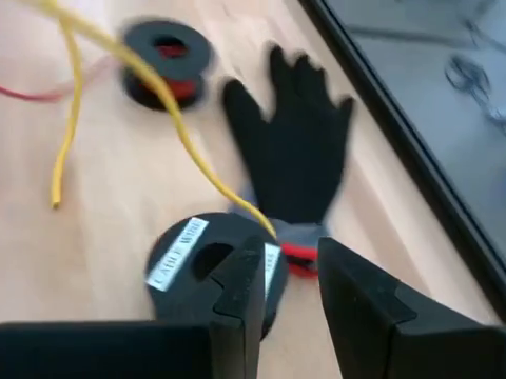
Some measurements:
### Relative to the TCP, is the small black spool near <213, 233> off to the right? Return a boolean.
False

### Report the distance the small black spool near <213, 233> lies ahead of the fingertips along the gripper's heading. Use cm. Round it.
6 cm.

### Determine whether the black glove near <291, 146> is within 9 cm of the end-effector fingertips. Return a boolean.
False

